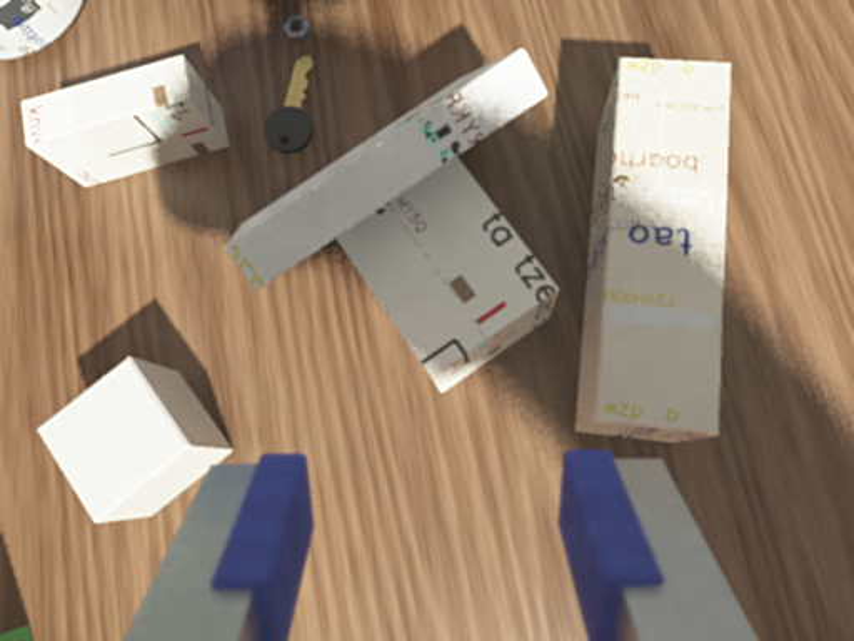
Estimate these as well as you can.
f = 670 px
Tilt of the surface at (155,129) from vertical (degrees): 0
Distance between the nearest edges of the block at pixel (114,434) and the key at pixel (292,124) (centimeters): 9.5
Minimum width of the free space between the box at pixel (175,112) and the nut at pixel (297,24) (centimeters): 4.0
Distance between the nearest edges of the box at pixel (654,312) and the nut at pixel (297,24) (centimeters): 12.5
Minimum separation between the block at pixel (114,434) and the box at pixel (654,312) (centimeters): 12.3
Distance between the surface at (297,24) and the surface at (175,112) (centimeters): 7.1
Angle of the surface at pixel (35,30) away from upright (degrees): 0
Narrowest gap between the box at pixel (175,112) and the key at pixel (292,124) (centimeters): 1.5
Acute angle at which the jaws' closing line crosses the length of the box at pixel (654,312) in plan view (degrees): 82
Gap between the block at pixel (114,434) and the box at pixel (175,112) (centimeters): 8.6
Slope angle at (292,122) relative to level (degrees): 0
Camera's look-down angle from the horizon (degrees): 76
